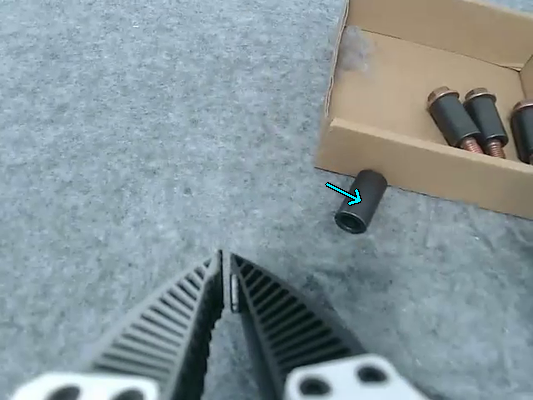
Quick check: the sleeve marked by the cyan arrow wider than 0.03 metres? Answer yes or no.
no

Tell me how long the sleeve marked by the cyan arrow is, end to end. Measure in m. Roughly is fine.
0.04 metres

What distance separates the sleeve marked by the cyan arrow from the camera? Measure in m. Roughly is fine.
0.20 metres

